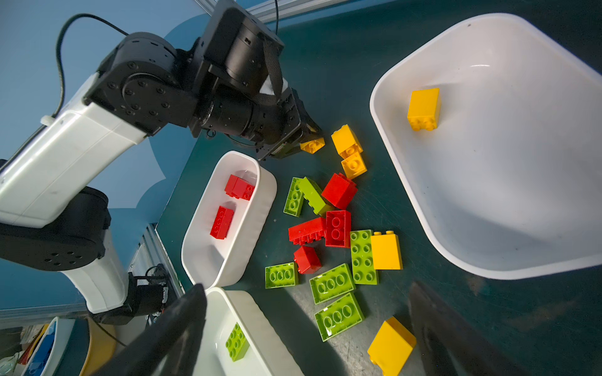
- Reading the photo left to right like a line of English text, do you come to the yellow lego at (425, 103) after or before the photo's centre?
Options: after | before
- after
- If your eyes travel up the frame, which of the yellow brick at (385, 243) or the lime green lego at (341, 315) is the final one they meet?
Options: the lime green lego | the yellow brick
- the yellow brick
